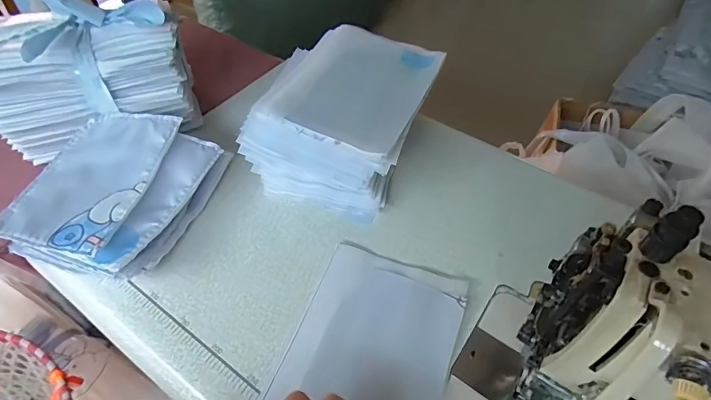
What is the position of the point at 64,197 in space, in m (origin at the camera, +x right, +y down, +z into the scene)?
(-0.327, -0.003, 0.470)

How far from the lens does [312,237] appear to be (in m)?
0.527

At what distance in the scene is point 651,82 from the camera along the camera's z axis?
1742 millimetres

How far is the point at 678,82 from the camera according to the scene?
1727 mm

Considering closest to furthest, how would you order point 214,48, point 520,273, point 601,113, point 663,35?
point 520,273
point 214,48
point 601,113
point 663,35

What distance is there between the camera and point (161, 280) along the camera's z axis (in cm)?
47.6

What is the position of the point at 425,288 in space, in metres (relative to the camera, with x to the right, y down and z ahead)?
(0.079, 0.100, 0.482)

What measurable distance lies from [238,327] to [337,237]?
0.508 feet

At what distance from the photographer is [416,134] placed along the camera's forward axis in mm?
653

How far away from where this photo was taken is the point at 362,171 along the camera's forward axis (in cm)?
48.3

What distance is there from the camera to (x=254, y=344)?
1.448 feet

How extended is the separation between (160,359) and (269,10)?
1.690 meters

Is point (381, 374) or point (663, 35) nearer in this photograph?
point (381, 374)

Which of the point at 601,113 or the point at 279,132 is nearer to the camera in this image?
the point at 279,132

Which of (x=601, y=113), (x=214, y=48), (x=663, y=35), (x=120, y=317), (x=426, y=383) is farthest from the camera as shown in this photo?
(x=663, y=35)

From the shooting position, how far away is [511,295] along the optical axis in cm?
48.8

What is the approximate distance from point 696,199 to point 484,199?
18.33 inches

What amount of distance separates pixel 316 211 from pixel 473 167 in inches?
9.17

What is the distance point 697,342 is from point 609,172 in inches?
22.53

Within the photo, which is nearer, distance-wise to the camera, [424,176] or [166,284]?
[166,284]

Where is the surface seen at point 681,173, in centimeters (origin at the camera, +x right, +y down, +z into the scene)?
(67.5, -5.5, 89.1)

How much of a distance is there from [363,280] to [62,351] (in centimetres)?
74.5

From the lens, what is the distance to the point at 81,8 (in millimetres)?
526
